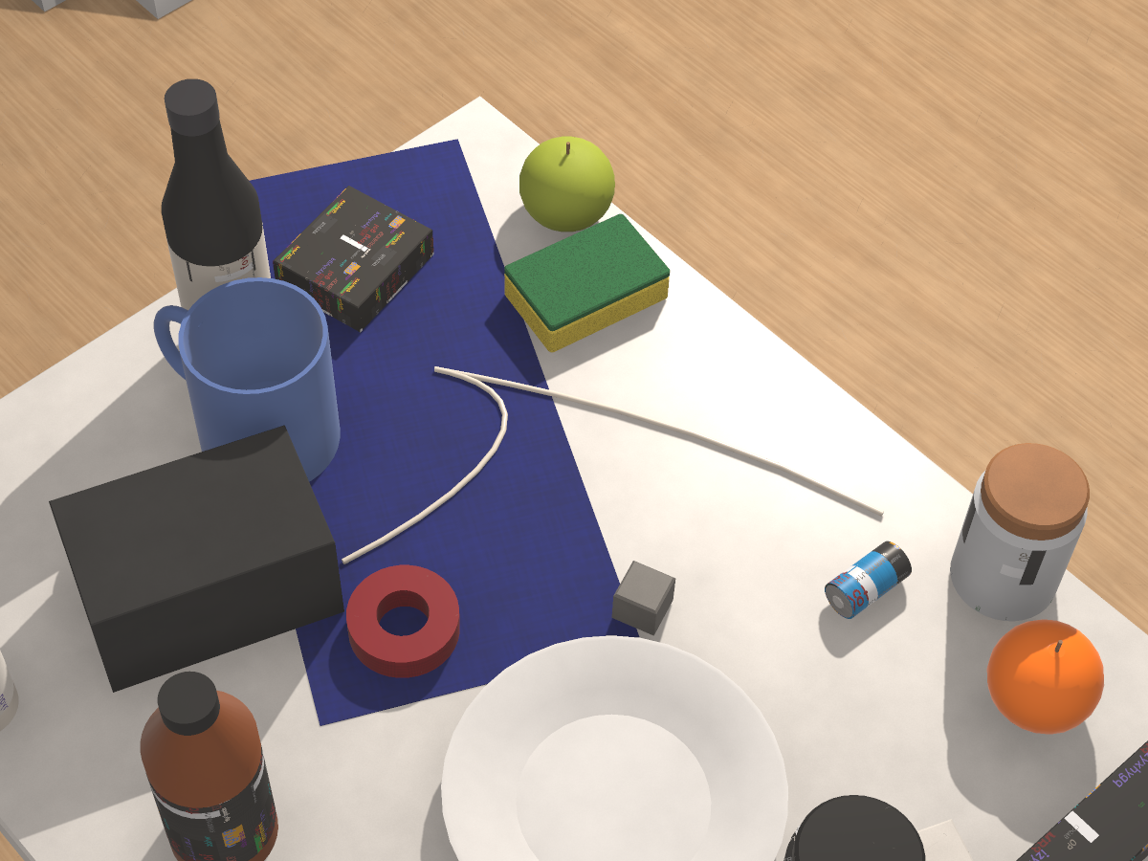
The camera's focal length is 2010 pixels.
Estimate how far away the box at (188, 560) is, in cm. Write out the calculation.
Actual span ~ 14.5 cm
Endpoints: (80, 597), (323, 516)
Span in the image = sqrt((323 - 80)**2 + (597 - 516)**2) = 256 px
Depth = focal length * actual span / span in the image = 2010 * 14.5 / 256 = 113.8 cm
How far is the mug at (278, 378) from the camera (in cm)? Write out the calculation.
Actual span ~ 9.3 cm
Endpoints: (192, 411), (331, 358)
Span in the image = sqrt((331 - 192)**2 + (411 - 358)**2) = 149 px
Depth = focal length * actual span / span in the image = 2010 * 9.3 / 149 = 125.5 cm
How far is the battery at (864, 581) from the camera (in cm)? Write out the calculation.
Actual span ~ 5.6 cm
Endpoints: (832, 606), (904, 553)
Span in the image = sqrt((904 - 832)**2 + (606 - 553)**2) = 89 px
Depth = focal length * actual span / span in the image = 2010 * 5.6 / 89 = 126.5 cm
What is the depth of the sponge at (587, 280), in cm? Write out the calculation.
Actual span ~ 10.1 cm
Endpoints: (519, 313), (652, 250)
Span in the image = sqrt((652 - 519)**2 + (313 - 250)**2) = 147 px
Depth = focal length * actual span / span in the image = 2010 * 10.1 / 147 = 138.1 cm
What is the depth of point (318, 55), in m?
2.426
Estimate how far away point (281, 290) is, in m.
1.255
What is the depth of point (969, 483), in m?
2.081
